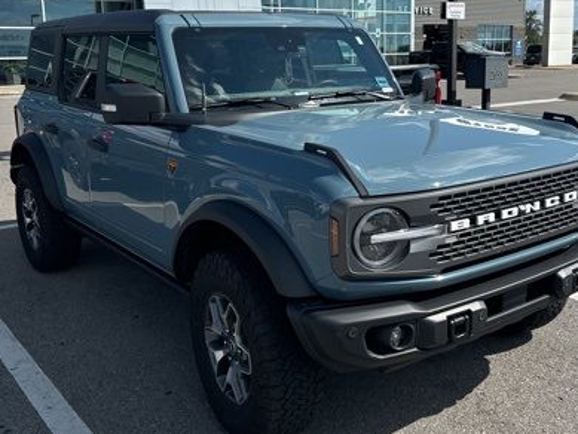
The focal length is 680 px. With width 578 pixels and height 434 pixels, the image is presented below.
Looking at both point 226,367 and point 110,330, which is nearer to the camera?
point 226,367

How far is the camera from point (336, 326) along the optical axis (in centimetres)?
249

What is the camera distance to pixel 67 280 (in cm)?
530

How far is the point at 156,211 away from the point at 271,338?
1.19 metres

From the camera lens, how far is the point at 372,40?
4509mm

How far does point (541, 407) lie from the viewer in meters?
3.22

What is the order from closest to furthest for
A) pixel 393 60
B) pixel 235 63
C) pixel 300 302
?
pixel 300 302
pixel 235 63
pixel 393 60

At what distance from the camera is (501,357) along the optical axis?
12.3ft

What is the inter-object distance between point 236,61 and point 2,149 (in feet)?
31.2

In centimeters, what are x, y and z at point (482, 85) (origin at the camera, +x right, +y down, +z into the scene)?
(247, -168, 851)

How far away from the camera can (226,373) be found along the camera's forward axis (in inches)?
125

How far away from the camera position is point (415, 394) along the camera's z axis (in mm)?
3422

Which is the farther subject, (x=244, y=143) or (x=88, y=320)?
(x=88, y=320)

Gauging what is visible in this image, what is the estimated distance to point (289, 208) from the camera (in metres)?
2.66

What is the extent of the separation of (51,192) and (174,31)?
1.84m

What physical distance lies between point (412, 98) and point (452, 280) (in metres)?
2.06

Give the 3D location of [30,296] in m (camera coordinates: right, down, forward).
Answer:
(-1.83, 0.56, 5.01)

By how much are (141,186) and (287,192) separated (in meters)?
1.35

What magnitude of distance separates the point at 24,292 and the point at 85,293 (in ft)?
1.57

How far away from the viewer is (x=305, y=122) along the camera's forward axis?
335cm

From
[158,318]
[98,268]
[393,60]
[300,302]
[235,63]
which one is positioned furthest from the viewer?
[393,60]

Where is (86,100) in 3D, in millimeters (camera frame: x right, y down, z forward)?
(-1314, -765, 4495)

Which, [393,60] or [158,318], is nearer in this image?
[158,318]
